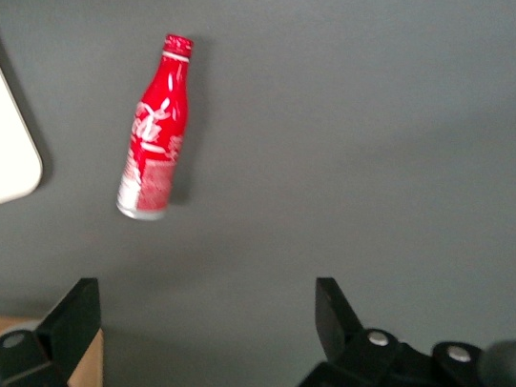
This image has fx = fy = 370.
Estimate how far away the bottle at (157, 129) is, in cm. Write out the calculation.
Real size ≈ 18.7 cm
Endpoints: (139, 219), (177, 35)
Apparent size = sqrt((177 - 139)^2 + (219 - 35)^2) = 188 px
Depth = focal length * real size / apparent size = 370 * 18.7 / 188 = 36.8 cm
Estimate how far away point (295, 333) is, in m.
0.470
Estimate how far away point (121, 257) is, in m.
0.443
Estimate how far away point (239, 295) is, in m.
0.456
